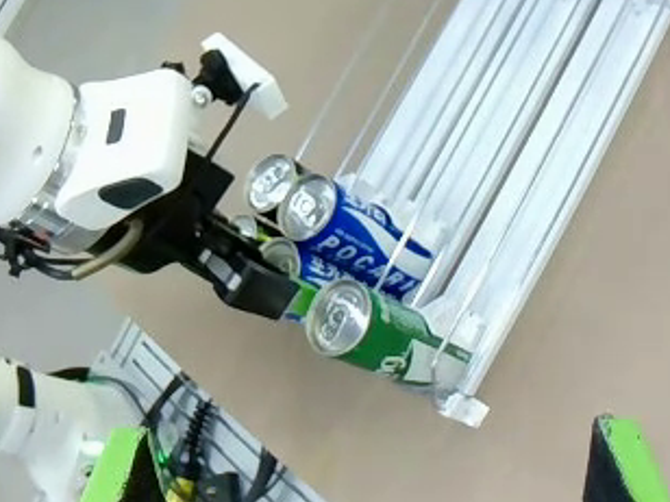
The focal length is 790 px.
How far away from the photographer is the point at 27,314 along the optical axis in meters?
2.865

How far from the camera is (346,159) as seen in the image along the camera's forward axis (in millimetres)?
748

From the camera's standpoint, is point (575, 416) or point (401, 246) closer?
point (575, 416)

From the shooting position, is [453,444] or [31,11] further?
[31,11]

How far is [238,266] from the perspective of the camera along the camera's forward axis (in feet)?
1.514

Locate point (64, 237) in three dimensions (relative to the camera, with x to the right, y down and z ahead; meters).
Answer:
(-0.146, -0.005, 0.411)

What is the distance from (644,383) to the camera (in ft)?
1.652

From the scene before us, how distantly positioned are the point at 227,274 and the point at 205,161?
2.62 inches

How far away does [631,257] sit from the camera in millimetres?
539

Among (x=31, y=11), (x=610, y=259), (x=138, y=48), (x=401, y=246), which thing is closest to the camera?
(x=610, y=259)

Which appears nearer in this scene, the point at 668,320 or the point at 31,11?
the point at 668,320

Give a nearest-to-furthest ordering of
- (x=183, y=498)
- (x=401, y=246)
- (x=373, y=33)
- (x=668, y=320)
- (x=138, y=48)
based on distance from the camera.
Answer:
(x=668, y=320), (x=401, y=246), (x=373, y=33), (x=183, y=498), (x=138, y=48)

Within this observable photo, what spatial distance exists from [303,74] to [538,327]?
1.341ft

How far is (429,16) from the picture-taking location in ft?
2.451

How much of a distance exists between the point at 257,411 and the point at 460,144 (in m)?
0.302

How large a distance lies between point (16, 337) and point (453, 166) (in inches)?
102.13

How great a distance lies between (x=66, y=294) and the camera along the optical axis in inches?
106.97

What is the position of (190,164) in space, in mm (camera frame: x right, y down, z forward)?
(-83, -49, 447)

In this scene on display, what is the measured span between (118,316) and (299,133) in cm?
181.9

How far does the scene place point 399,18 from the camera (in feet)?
2.535

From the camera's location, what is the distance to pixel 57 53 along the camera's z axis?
11.381ft

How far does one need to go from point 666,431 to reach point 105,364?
857mm

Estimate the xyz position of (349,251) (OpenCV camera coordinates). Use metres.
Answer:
(0.010, 0.000, 0.567)
